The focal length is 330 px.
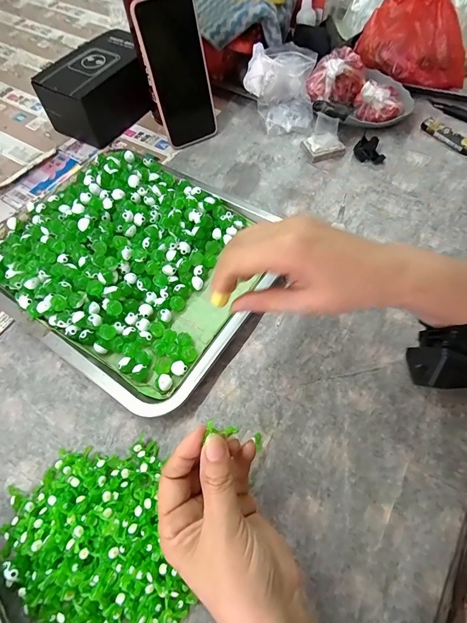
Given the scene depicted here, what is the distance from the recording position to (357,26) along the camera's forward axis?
1.790 ft

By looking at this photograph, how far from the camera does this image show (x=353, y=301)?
0.213m

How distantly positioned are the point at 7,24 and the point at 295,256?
0.915 meters

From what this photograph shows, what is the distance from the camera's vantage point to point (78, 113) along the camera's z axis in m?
0.457

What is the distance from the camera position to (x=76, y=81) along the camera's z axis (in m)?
0.454

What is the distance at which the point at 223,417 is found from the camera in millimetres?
302

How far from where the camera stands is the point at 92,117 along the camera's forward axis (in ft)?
1.526

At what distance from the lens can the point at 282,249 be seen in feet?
0.645

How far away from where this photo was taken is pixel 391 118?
1.532 ft

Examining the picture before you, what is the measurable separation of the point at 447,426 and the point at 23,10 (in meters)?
1.094

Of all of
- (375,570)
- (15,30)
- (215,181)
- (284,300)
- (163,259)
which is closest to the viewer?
(284,300)

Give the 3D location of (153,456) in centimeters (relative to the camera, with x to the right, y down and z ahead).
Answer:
(-6.9, 12.5, 28.6)

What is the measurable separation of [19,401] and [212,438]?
0.730ft

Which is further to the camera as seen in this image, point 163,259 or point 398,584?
point 163,259

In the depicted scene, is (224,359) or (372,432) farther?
(224,359)

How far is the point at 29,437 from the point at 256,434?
20.5cm

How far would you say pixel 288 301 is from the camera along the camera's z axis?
21.6 centimetres

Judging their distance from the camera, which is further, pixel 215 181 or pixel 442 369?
pixel 215 181

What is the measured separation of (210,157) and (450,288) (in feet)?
1.229

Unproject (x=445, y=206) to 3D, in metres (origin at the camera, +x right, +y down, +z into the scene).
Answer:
(0.259, -0.128, 0.404)

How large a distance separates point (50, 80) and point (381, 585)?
65.8 centimetres

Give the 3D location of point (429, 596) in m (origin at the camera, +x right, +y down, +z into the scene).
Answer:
(0.137, 0.199, 0.232)

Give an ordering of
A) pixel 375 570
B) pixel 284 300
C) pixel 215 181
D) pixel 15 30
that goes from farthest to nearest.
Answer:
pixel 15 30 > pixel 215 181 > pixel 375 570 > pixel 284 300
